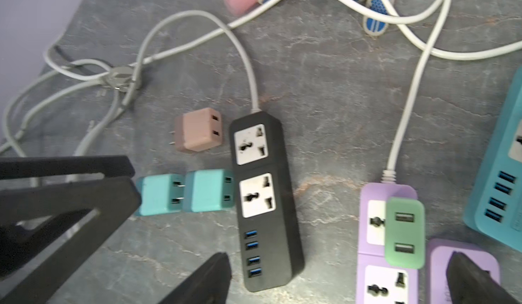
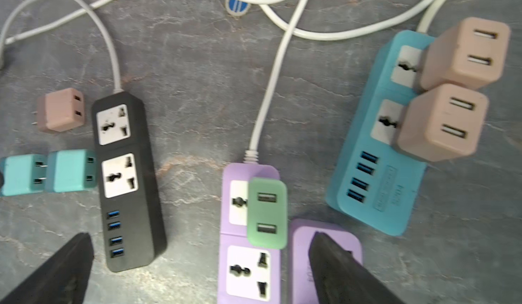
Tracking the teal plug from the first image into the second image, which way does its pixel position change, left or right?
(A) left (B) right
A
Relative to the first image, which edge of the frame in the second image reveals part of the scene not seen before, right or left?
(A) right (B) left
A
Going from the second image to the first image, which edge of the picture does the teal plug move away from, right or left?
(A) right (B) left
B
